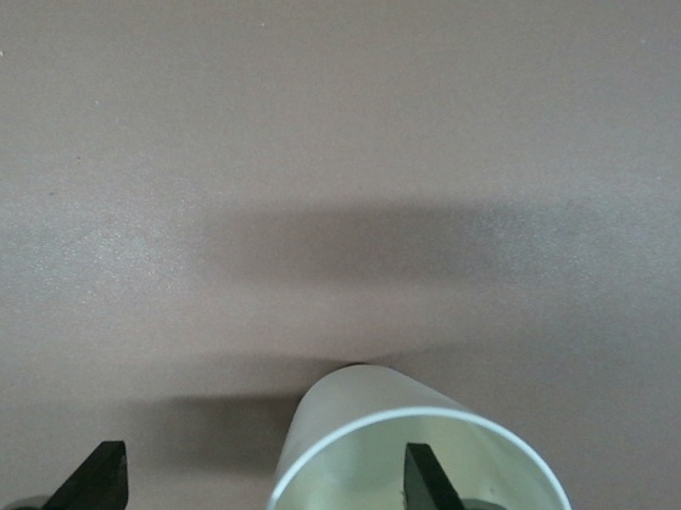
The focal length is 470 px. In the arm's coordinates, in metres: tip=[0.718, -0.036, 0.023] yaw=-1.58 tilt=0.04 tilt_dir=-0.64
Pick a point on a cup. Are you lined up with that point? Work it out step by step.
Cup: at (351, 504)
Spot straight below the gripper: (265, 468)
Gap right in the picture ≈ 0.033 m
Gap up in the picture ≈ -0.029 m
Picture right, in the arm's axes = (cos(yaw), sin(yaw)) = (cos(-1.58), sin(-1.58)) = (-0.009, -1.000)
Picture up, in the arm's axes = (-sin(yaw), cos(yaw)) = (1.000, -0.009)
Move = gap right · picture right + gap up · picture up = 0.033 · (-0.009, -1.000) + (-0.029) · (1.000, -0.009) = (-0.029, -0.033) m
Goal = tip + move = (0.718, -0.036) + (-0.029, -0.033) = (0.689, -0.069) m
Distance to move = √((-0.029)² + (-0.033)²) = 0.044 m
Lined up (within 0.02 m)? 0.044 ≥ 0.02, so no
